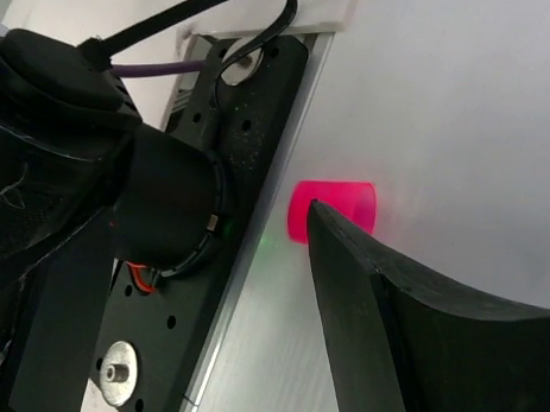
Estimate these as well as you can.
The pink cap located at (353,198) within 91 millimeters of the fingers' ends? yes
